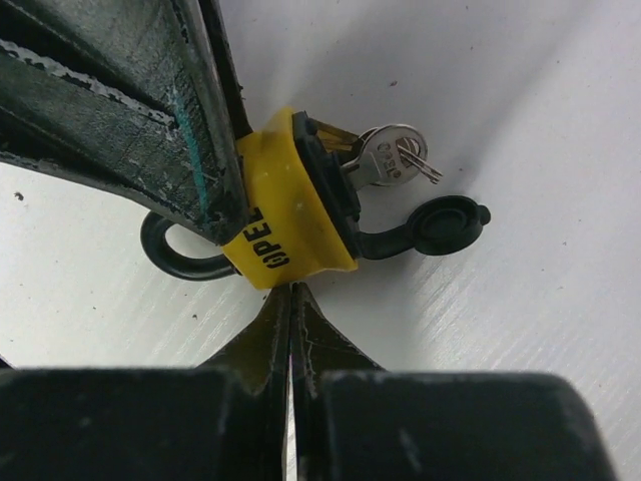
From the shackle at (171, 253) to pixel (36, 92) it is 68 mm.
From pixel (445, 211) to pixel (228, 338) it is 87 mm.
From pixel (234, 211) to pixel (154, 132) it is 29 mm.
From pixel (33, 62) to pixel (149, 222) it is 67 mm.
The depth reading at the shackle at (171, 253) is 140 mm.
